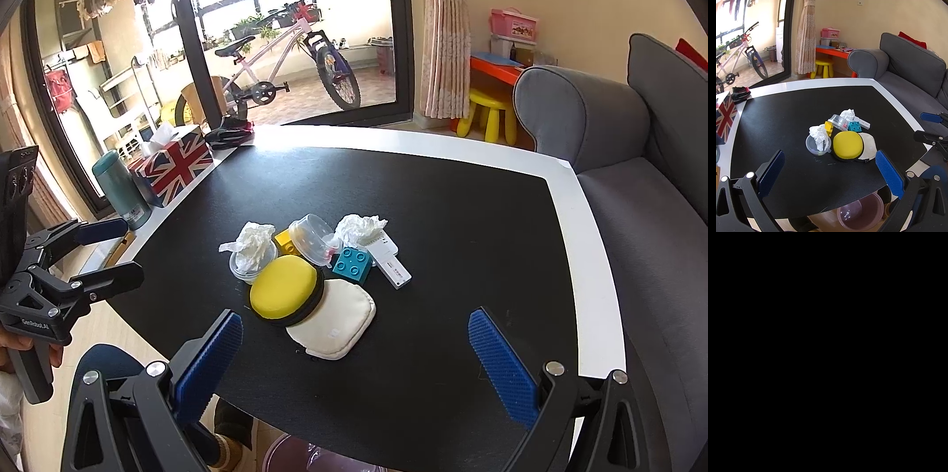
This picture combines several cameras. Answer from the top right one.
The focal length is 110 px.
Which has more distance from the camera: the yellow round case at (848,145) or the white test cassette at (862,123)?
The white test cassette is farther.
Report the point-to-point distance between the crumpled tissue at (819,135) and the yellow round case at (848,145). Answer in cm.
Just about 6.7 cm.
Depth of the crumpled tissue at (819,135) from the viewer? Answer in cm.
23.4 cm from the camera.
Checking: how far is the grey sofa at (913,71) from my camera right now? Answer in cm.
Approximately 81.4 cm.
What is the depth value of the surface at (769,64)? Answer in cm.
188.9 cm, roughly.
Which is closest to the camera between the surface at (860,137) and the black mat at (786,114)?
Going with the surface at (860,137).
